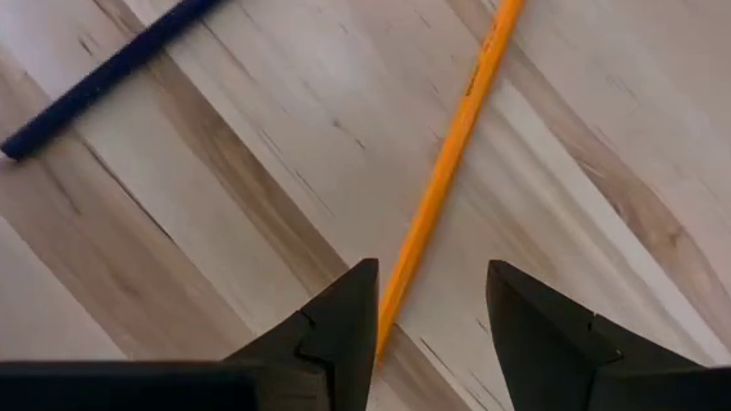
Q1. Using pixel coordinates with the origin at the top-left corner, does the orange pencil at (497, 38) have a larger x value than the dark pencil at (30, 138)?
A1. Yes.

Q2. When the dark pencil at (30, 138) and the orange pencil at (497, 38) are slid together sideways, which edge of the orange pencil at (497, 38) makes contact, left or right?
A2. Left.

